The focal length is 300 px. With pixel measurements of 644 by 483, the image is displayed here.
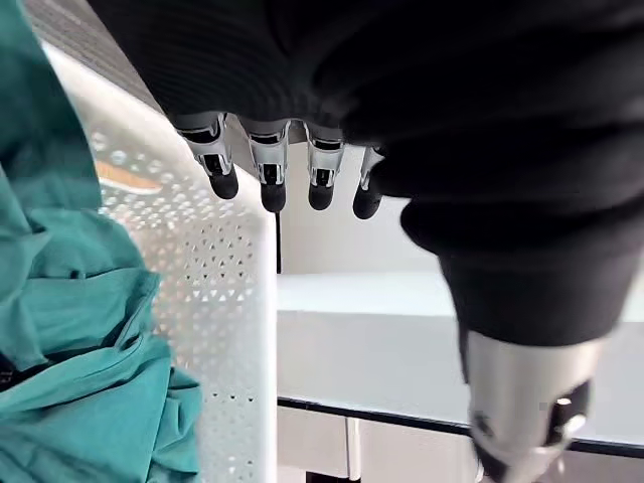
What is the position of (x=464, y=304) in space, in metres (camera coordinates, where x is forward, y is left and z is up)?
(0.071, -0.031, -0.013)

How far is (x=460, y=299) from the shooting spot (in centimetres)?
7.1

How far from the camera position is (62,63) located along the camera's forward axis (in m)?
0.095

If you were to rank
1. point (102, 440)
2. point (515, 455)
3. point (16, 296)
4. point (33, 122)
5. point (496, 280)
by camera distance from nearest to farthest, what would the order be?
1. point (496, 280)
2. point (515, 455)
3. point (33, 122)
4. point (16, 296)
5. point (102, 440)

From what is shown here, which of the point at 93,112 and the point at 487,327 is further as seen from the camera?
the point at 93,112

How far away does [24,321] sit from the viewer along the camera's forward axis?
15.4cm

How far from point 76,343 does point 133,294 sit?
0.041 m

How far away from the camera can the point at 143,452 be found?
190 millimetres

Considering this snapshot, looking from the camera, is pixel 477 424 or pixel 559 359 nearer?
pixel 559 359

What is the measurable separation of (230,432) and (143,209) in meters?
0.155

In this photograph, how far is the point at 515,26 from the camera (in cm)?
3.5

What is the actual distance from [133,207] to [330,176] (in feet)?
0.414

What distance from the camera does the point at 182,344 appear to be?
0.702 feet

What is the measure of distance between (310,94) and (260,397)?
0.191 m

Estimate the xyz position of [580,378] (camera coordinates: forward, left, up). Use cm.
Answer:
(7.0, -5.7, -3.0)

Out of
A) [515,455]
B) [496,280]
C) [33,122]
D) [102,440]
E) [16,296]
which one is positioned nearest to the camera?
[496,280]

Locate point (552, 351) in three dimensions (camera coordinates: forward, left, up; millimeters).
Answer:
(65, -47, -22)

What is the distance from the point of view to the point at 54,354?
172 millimetres

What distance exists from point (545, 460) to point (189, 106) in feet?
0.464

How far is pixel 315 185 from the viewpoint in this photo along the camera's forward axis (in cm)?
15.5

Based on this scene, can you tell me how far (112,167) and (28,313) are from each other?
90 millimetres

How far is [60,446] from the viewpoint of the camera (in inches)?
6.26
